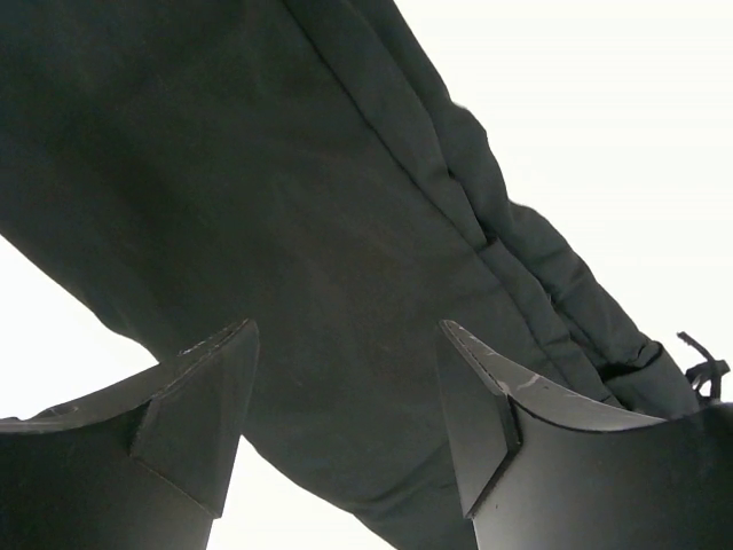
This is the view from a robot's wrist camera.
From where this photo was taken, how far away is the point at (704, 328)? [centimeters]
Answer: Depth: 41.2 cm.
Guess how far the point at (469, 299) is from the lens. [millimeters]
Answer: That's 284 mm.
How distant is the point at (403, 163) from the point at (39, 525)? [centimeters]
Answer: About 22.9 cm, straight-line.
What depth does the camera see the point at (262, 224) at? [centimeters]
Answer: Looks like 24.0 cm.
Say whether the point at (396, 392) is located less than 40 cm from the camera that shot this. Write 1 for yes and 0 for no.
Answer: 1
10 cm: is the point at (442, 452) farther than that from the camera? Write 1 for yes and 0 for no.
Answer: 1
